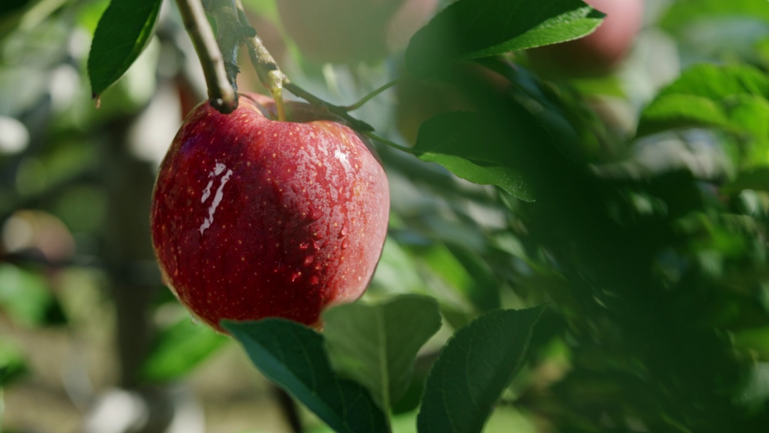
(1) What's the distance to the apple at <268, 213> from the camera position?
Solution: About 341 millimeters.
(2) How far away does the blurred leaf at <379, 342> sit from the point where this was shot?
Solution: About 314 millimeters.
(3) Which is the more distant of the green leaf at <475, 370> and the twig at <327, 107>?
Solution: The twig.
